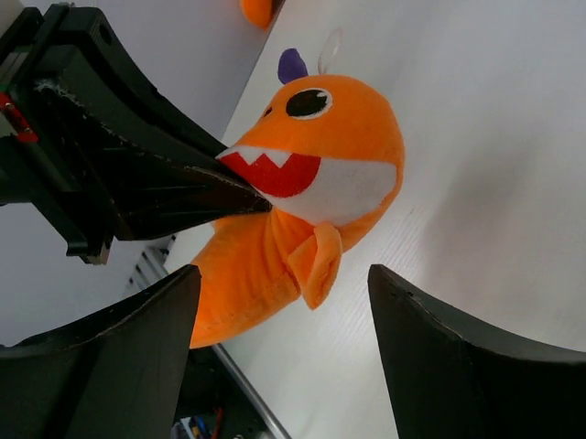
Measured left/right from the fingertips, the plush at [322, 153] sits 1.8 centimeters to the right.
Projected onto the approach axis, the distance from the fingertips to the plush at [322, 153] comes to 5.0 centimeters.
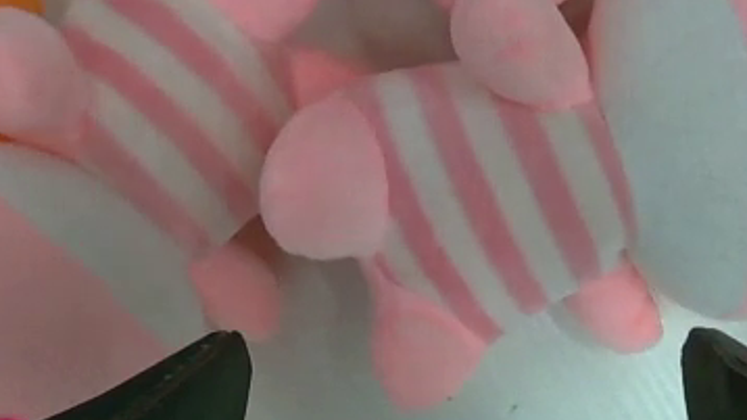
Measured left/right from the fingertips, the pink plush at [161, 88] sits 8.1 centimeters to the left.
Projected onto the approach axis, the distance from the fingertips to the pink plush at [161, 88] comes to 9.0 centimeters.
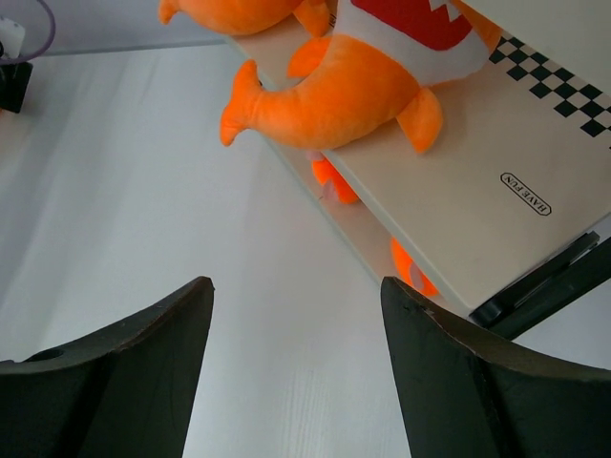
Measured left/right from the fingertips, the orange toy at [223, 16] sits 6.9 centimeters to the left.
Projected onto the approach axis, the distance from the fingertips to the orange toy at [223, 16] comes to 28.7 centimeters.
